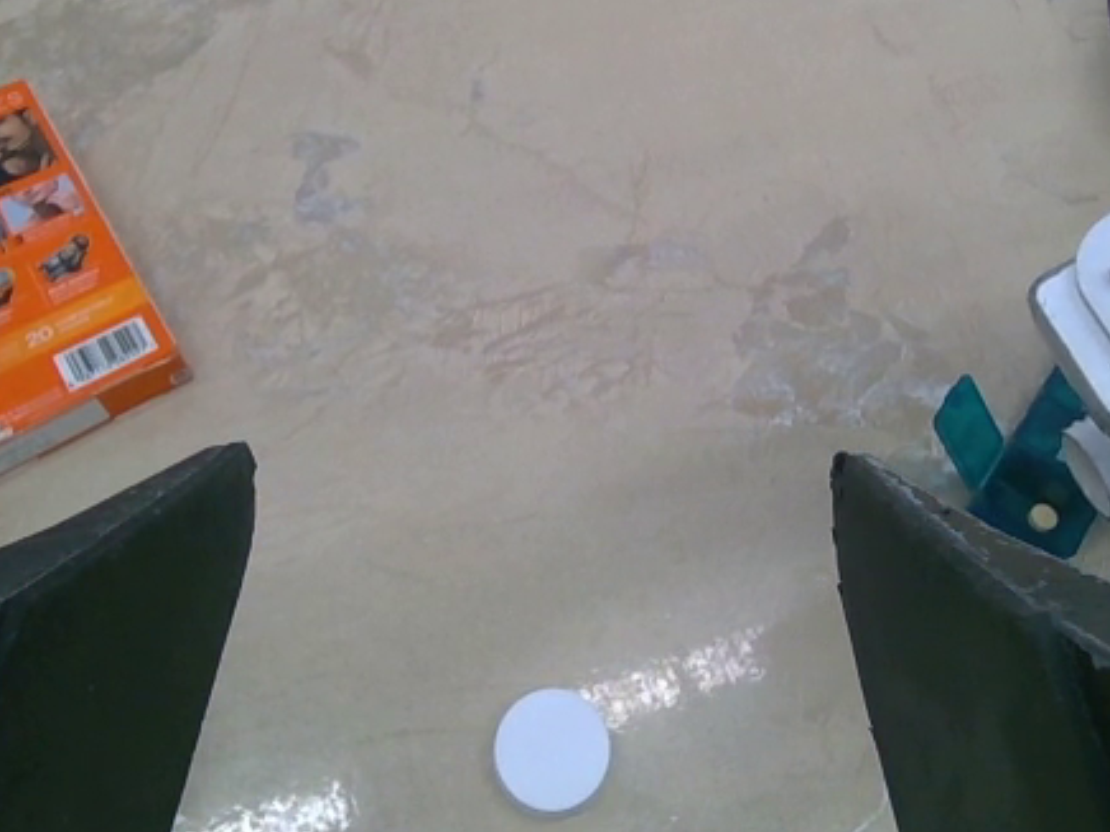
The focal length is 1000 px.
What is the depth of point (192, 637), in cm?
12.5
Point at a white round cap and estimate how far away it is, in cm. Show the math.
Position in the image: (553, 746)
Edge pixels: (495, 751), (609, 751)
Size in pixels = 609 - 495 = 114 px
Real size ≈ 3.8 cm
Distance from the camera = focal length × real size / size in pixels = 1000 × 3.8 / 114 = 33.3 cm
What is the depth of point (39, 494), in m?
0.374
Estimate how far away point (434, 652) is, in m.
0.352
